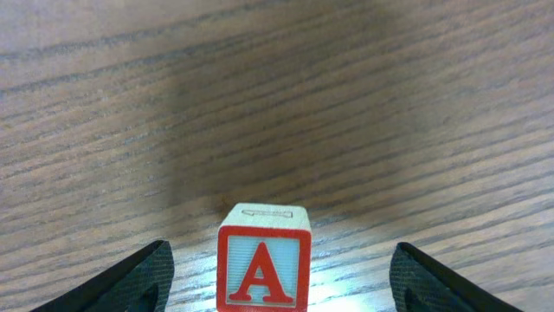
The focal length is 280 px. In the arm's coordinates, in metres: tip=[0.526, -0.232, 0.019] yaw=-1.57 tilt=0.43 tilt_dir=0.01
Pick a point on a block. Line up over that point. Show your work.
Block: at (264, 235)
Where the gripper would land: (276, 255)
Error right in the image ≈ -0.004 m
Error up in the image ≈ 0.008 m
Image right, in the arm's axes = (cos(yaw), sin(yaw)) = (cos(-1.57), sin(-1.57)) = (0.001, -1.000)
Image up, in the arm's axes = (-sin(yaw), cos(yaw)) = (1.000, 0.001)
Move = error right × image right + error up × image up = -0.004 × (0.001, -1.000) + 0.008 × (1.000, 0.001) = (0.008, 0.004) m
New position = tip + move = (0.526, -0.232) + (0.008, 0.004) = (0.534, -0.228) m
Distance to move = √(0.008² + 0.004²) = 0.009 m
Lined up to begin with (within 0.02 m)? 0.009 < 0.02, so yes
